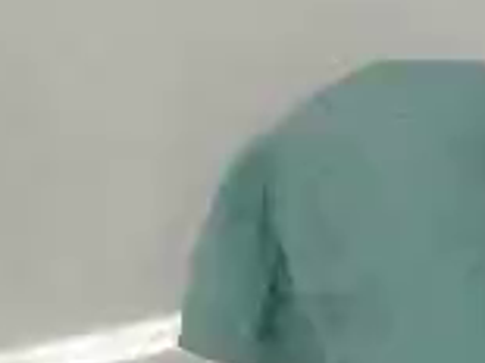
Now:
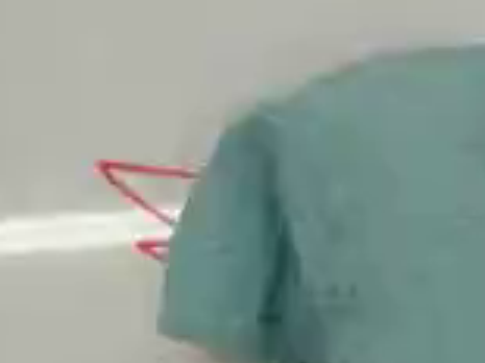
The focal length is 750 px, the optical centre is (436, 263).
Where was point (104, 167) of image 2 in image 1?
out of view
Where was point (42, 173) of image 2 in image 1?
out of view
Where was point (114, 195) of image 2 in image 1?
out of view
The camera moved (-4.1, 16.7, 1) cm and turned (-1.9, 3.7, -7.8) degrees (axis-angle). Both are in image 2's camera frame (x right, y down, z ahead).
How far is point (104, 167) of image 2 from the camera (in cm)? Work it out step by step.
In image 1: out of view, so can't triangulate
Estimated depth ≈ 21.2 cm
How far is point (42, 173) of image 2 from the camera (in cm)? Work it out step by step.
In image 1: out of view, so can't triangulate
Estimated depth ≈ 21.1 cm
